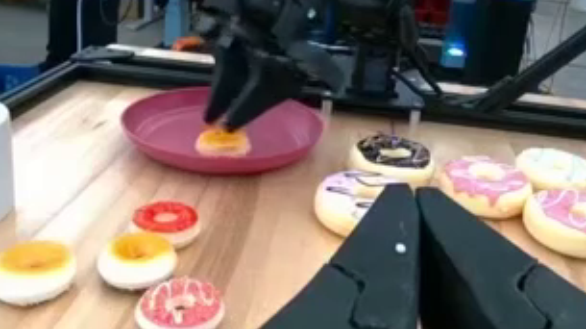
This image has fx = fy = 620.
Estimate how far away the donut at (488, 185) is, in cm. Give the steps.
Actual size: about 7.8 cm
Edge pixels: (444, 165), (523, 205)
Size in the image = sqrt((523 - 444)^2 + (205 - 165)^2) = 89 px
Distance from the camera = focal length * actual size / size in the image = 620 * 7.8 / 89 = 54.3 cm
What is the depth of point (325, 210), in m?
0.482
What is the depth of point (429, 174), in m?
0.554
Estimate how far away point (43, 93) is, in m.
0.680
